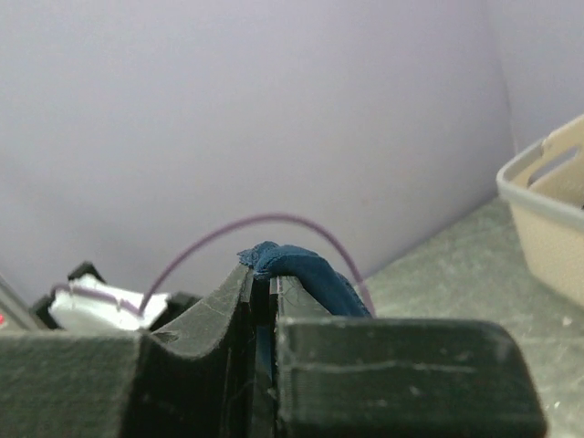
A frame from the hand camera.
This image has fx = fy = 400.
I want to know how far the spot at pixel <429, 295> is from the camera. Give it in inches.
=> 28.9 inches.
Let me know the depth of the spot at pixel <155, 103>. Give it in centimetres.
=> 62.9 centimetres.
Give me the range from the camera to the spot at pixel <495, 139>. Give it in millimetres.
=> 870 millimetres.
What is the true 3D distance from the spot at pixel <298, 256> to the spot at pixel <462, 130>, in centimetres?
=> 81.7 centimetres.
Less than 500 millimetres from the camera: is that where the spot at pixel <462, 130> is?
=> No.
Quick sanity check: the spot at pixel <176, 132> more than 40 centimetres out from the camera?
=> Yes.
